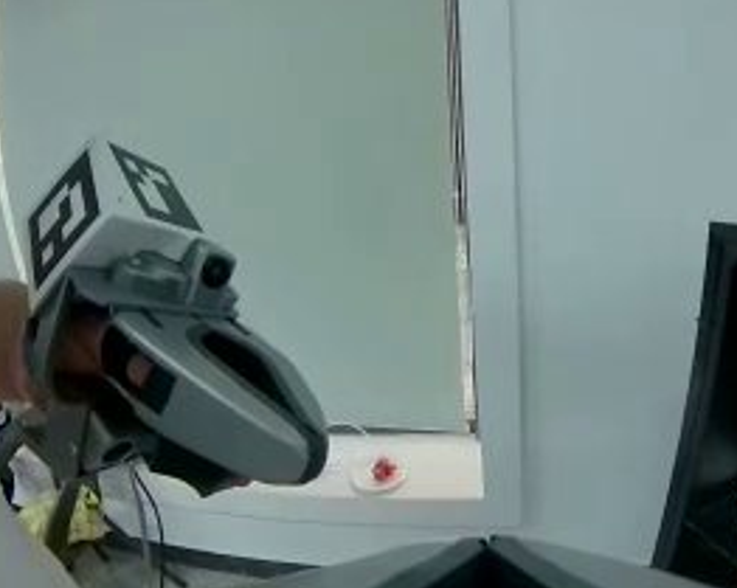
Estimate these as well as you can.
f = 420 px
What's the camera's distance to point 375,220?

98.3 cm

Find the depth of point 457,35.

77.7 cm

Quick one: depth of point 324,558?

113.4 cm

